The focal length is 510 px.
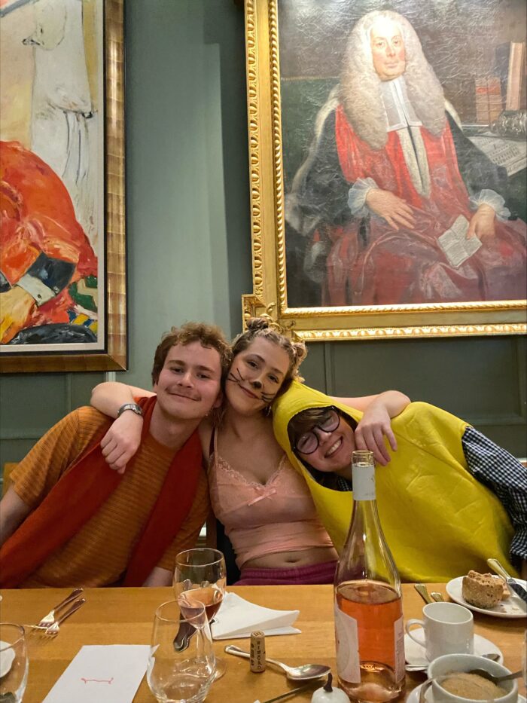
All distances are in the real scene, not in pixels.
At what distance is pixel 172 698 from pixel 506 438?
193 cm

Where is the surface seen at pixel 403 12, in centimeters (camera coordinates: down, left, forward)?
(-148, -61, 222)

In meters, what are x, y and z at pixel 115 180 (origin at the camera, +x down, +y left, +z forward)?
(-0.75, 0.64, 2.23)

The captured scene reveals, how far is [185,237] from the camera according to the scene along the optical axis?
89.7 inches

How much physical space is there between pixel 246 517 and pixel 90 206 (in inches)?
59.9

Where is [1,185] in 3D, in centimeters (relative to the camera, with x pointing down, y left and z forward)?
(-72, 114, 223)

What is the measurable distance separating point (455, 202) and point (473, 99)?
461 mm

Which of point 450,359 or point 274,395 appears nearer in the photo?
point 274,395

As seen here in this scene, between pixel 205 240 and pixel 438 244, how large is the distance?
1.01 m

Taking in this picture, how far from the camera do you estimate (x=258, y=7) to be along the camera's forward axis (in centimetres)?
220

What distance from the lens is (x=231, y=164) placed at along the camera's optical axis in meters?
2.28

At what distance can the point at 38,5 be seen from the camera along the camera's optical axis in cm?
227

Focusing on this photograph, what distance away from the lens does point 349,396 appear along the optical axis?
87.1 inches

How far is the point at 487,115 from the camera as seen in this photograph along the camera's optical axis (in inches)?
87.0

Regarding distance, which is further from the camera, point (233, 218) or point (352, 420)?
point (233, 218)

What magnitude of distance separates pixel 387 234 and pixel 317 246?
0.30 m

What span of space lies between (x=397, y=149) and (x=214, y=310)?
1.04 metres

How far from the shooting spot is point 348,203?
7.16 feet

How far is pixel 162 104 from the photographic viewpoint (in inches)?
91.0

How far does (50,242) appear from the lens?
2209 millimetres

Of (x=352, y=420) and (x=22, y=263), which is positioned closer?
(x=352, y=420)
